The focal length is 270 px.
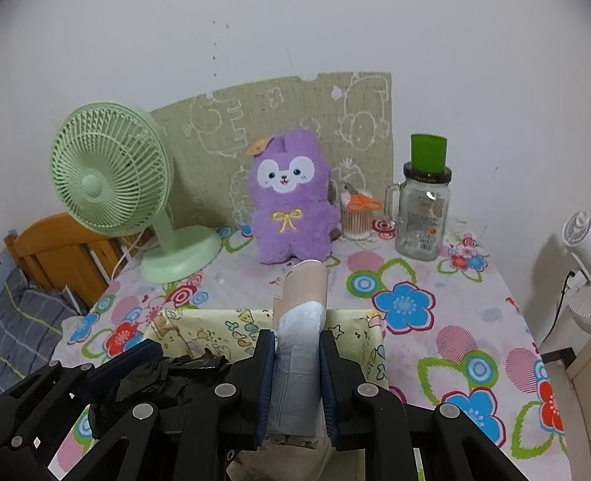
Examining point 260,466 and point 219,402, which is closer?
point 219,402

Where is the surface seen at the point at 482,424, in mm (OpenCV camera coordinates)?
(183, 169, 164)

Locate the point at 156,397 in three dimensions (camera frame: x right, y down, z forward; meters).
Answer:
(-0.062, 0.067, 0.092)

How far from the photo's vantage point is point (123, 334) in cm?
33.1

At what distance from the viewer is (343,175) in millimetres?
492

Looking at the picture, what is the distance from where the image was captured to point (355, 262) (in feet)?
1.337

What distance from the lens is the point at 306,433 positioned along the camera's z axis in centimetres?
8.4

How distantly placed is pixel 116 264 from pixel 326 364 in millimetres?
769

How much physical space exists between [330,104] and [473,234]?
35.3 centimetres

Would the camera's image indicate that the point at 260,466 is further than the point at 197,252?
No

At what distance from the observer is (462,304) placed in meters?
0.301

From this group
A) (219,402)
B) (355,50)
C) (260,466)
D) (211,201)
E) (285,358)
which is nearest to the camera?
(219,402)

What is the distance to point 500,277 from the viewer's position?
0.329 m

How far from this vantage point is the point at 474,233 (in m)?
0.431

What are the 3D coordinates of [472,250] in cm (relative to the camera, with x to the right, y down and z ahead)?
(30.7, 1.0, 39.2)

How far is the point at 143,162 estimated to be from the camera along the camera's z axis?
0.981 ft

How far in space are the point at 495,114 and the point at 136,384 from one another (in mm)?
618

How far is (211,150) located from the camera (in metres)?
0.495

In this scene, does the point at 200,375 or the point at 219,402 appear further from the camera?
the point at 200,375

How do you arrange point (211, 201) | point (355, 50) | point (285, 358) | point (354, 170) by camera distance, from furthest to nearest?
point (211, 201)
point (354, 170)
point (355, 50)
point (285, 358)

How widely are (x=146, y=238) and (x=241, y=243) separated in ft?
0.932

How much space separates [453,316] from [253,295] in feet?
0.910

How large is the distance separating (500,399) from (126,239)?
774 mm
